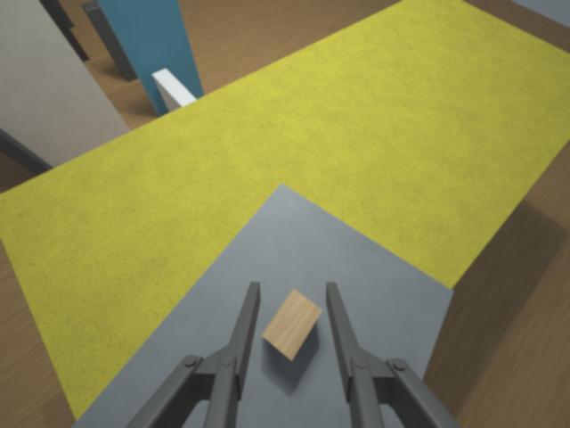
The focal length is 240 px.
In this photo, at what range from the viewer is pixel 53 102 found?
127.6 centimetres

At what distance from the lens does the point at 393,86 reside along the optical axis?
0.78 m

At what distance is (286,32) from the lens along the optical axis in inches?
93.19

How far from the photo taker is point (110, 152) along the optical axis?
1.994ft

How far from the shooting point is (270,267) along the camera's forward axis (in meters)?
0.50

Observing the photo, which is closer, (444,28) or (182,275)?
(182,275)

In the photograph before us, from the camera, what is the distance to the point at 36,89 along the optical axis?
119.7cm

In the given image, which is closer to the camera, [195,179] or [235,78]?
[195,179]

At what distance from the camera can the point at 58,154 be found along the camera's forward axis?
147.0 centimetres

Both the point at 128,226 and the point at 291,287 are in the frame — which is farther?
the point at 128,226

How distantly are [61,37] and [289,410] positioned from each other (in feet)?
5.70

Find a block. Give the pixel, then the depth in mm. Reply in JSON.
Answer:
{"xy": [291, 324], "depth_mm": 394}

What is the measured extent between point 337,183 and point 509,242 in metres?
1.58

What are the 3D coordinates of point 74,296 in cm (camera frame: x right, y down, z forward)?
(-40.6, 15.9, 45.8)

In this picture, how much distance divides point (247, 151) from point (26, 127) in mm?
1470

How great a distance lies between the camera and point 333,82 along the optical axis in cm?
77.2

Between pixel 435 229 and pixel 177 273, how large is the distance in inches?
23.04

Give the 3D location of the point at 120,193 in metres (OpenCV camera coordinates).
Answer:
(-0.387, -0.049, 0.559)
